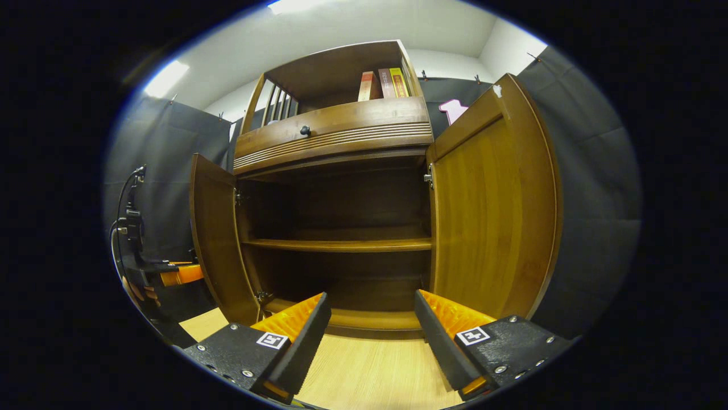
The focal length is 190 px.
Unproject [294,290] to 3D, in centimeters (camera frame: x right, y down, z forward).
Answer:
(-31.9, 40.5, 69.1)

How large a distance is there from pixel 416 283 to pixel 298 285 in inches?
21.35

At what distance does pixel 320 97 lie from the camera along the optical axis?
813 millimetres

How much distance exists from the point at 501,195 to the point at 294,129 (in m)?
0.470

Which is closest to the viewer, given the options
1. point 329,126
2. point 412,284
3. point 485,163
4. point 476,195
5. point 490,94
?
point 490,94

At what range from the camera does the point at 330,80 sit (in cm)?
66.3

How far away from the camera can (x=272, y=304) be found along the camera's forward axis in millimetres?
537

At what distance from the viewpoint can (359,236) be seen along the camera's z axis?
1.780 ft

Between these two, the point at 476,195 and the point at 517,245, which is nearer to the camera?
the point at 517,245

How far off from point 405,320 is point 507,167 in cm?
57.1

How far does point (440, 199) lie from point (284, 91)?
0.963 metres

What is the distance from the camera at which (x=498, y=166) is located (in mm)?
130

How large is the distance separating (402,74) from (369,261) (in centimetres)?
92.5

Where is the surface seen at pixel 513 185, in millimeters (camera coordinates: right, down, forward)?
(120, -22, 112)

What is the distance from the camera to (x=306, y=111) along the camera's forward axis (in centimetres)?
83.0

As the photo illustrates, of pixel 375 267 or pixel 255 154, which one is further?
pixel 375 267

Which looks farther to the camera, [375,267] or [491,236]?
[375,267]

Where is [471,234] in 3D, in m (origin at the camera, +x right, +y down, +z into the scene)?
(0.134, 0.036, 0.202)

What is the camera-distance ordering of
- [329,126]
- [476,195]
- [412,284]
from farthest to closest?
[412,284] → [329,126] → [476,195]

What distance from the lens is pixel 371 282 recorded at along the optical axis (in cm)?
80.0

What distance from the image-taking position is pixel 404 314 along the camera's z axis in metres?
0.512

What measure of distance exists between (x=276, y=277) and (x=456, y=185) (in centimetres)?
73.1

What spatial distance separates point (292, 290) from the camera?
0.685m
